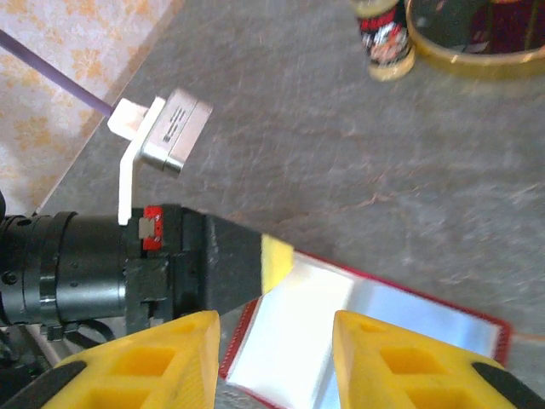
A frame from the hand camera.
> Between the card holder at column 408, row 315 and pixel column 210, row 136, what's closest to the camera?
card holder at column 408, row 315
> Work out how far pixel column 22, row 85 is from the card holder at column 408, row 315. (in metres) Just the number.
0.591
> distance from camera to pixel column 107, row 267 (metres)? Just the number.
0.165
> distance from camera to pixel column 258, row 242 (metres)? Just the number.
0.192
